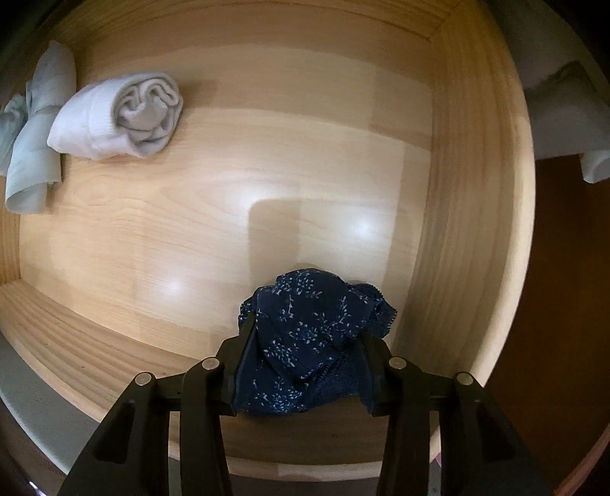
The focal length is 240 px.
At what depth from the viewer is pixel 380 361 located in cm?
7.6

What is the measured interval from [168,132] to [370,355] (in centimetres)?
14.2

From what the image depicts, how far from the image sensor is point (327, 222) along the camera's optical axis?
0.114 m

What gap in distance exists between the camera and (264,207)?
111mm

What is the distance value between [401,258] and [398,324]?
42 mm

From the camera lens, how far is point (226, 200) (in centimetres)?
11.0

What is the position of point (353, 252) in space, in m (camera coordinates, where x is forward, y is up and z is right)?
(0.117, 0.004, 0.024)

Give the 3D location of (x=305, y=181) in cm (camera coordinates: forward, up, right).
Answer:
(11.0, 3.8, 0.1)

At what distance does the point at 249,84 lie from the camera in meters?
0.099

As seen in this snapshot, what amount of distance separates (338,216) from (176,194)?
0.085 metres

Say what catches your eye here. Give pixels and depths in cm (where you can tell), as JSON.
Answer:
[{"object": "underwear", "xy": [305, 335], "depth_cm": 9.5}, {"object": "white rolled cloth", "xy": [117, 118]}]

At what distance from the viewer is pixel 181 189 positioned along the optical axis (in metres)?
0.107

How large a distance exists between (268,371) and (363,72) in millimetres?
167

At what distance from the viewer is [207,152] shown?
0.104 metres

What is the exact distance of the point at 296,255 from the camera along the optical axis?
116 mm
